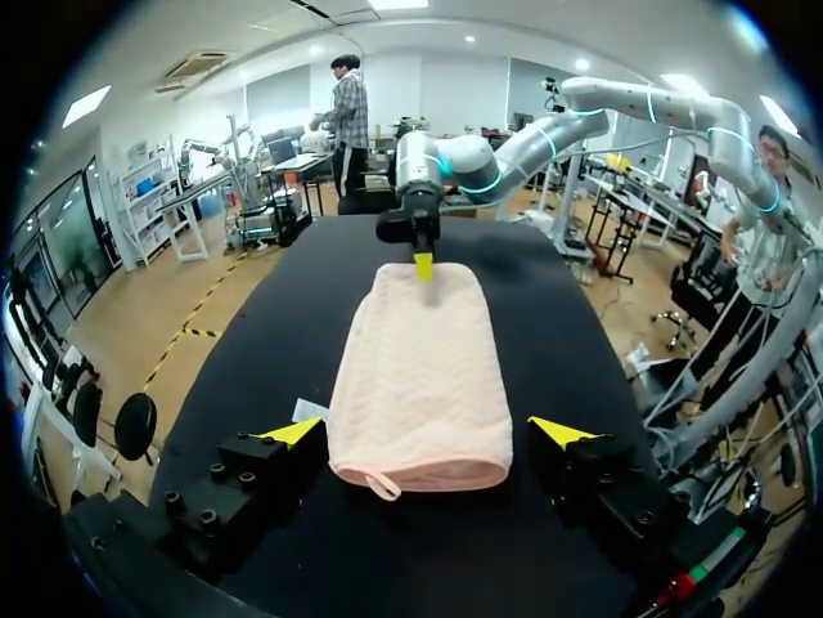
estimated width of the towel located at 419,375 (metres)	0.199
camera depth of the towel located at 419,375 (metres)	0.310
